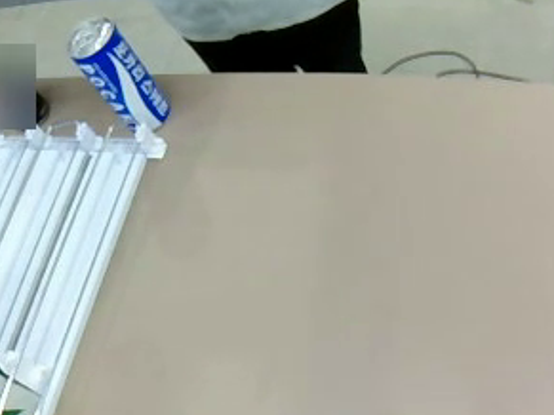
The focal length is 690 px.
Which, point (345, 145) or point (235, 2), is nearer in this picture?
point (345, 145)

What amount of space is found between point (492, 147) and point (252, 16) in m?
0.502

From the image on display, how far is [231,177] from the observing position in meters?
0.657

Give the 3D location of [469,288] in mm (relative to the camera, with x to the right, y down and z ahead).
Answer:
(155, 62, 539)

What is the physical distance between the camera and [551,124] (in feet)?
1.922

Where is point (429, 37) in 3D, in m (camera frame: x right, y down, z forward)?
(0.424, -0.461, 1.835)

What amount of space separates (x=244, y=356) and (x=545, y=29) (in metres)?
1.521

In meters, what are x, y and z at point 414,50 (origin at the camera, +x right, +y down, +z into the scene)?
(0.378, -0.422, 1.832)

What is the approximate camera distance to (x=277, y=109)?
682 millimetres

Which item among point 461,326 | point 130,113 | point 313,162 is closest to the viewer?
point 461,326

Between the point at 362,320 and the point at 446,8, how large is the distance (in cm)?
152.9

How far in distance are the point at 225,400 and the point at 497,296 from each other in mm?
234

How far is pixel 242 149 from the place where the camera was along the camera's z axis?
0.669 metres

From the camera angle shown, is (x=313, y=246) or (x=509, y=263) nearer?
(x=509, y=263)

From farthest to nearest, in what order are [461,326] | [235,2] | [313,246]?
[235,2]
[313,246]
[461,326]

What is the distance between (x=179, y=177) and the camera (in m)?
0.677

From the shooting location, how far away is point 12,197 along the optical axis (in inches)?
28.56

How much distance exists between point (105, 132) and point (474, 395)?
0.468m

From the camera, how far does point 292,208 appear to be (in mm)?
621

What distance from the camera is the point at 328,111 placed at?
0.662 m

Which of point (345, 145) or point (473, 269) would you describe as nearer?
point (473, 269)

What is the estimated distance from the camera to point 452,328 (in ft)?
1.731

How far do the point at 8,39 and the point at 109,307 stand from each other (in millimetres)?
2143
